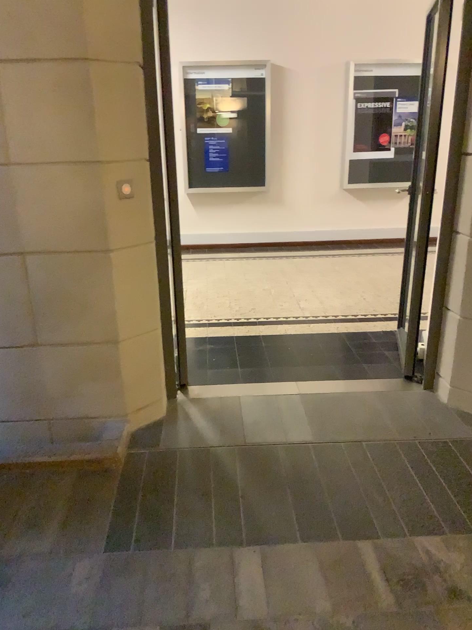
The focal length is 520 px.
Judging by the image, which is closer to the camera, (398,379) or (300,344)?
(398,379)

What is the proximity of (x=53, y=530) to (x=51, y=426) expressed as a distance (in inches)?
27.0

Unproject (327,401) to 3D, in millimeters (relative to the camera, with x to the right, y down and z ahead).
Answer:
(508, 482, 2929)

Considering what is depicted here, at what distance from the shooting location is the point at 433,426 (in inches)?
104

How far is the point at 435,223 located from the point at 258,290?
2.19 metres

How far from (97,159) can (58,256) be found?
462 millimetres

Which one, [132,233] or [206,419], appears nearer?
[132,233]

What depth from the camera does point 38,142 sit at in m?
2.17

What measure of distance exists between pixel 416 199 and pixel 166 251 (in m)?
1.38

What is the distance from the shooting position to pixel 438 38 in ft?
8.38

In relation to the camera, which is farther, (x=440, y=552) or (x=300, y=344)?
(x=300, y=344)

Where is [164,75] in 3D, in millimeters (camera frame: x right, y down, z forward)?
(-346, -1156, 2522)

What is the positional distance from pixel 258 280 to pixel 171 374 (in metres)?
2.16

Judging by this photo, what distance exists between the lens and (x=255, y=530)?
2.00m

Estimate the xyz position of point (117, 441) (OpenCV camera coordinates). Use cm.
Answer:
(-57, 61, 252)

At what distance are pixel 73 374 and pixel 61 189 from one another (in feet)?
2.88

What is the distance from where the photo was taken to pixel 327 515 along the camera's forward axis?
2070 millimetres

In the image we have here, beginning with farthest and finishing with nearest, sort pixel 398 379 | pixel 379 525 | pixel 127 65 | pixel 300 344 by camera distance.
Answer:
pixel 300 344 > pixel 398 379 > pixel 127 65 > pixel 379 525

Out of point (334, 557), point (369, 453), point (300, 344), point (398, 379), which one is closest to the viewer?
point (334, 557)

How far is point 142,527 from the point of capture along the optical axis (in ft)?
6.60

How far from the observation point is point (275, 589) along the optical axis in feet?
5.74

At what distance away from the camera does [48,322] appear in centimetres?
244

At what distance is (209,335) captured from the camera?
389 centimetres
